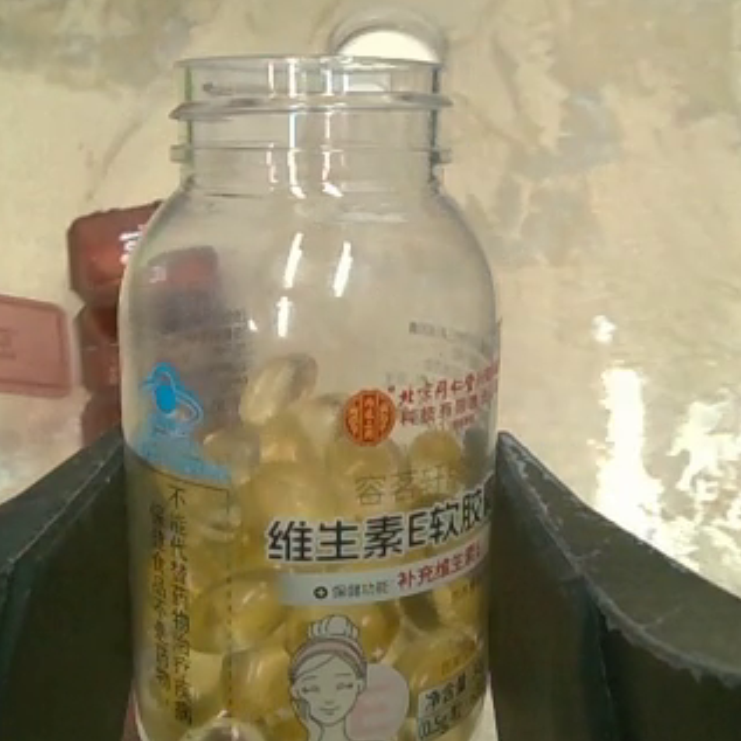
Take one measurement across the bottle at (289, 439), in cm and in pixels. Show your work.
Physical span: about 4.6 cm
Edge pixels: (127, 439), (494, 439)
Apparent span = 494 - 127 = 367 px
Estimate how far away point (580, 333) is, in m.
0.271
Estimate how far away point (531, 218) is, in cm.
28.9
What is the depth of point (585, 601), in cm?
8.2
